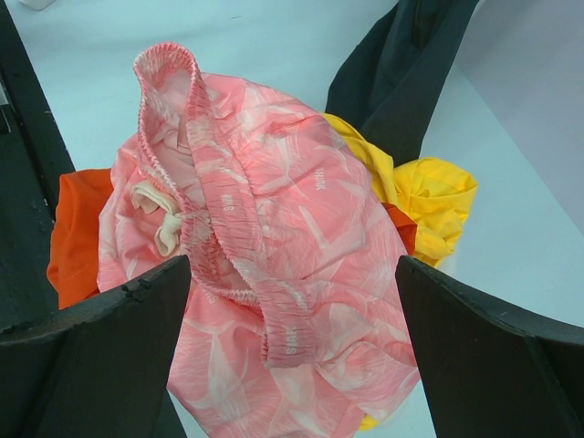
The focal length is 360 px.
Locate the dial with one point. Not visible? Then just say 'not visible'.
not visible
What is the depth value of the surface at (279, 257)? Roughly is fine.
The estimated depth of the surface at (279, 257) from the camera is 0.30 m.
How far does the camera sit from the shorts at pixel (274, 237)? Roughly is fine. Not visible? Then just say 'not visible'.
In camera coordinates, the shorts at pixel (274, 237) has a depth of 0.30 m.
